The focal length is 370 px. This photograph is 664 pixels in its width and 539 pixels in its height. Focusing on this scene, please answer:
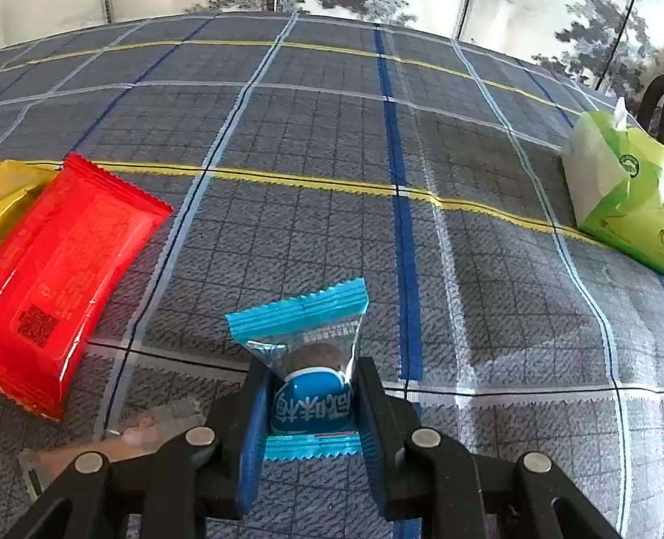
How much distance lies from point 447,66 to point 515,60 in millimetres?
183

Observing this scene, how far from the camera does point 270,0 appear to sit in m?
0.73

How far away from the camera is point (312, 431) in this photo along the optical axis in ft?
0.34

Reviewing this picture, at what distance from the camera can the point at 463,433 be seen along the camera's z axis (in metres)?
0.12

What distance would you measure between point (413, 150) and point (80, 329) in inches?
8.09

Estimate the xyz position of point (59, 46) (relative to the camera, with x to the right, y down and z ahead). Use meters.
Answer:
(-0.368, -0.308, 0.336)

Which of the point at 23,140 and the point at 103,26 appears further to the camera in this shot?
the point at 103,26

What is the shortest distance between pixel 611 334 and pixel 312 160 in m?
0.19

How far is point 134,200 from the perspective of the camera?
153 millimetres

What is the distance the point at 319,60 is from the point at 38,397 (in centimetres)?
32.7

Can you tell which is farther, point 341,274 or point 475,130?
point 475,130

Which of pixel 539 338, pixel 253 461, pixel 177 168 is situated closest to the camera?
pixel 253 461

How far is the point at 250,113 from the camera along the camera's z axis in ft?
0.75

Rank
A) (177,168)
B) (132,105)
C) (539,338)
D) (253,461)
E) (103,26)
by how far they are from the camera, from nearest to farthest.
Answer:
(253,461) → (539,338) → (177,168) → (132,105) → (103,26)

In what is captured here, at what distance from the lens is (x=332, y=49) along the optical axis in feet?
1.06

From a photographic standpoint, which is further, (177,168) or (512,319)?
(177,168)

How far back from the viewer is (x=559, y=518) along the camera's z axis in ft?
0.17

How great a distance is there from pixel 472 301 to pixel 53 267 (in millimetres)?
176

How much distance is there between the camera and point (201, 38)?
1.069 feet

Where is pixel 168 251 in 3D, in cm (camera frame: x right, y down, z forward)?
(-7.2, -0.8, 15.4)

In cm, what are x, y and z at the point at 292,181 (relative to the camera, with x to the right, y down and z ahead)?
(-2.1, -4.6, 19.0)

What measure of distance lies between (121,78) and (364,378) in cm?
32.0

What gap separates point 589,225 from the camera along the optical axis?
7.59 inches
